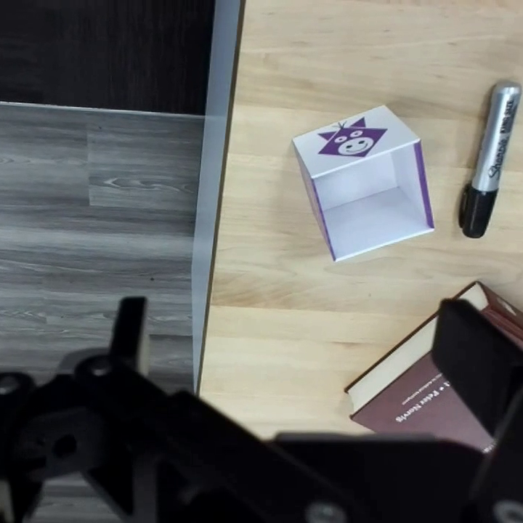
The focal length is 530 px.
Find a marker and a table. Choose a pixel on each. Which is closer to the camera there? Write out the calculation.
Marker: pixel (490, 160), depth ≈ 45.4 cm
Table: pixel (264, 355), depth ≈ 60.0 cm
Comparison: 45.4 < 60.0
Answer: marker
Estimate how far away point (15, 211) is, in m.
1.502
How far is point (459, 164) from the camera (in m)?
0.476
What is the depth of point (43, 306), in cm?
169.5
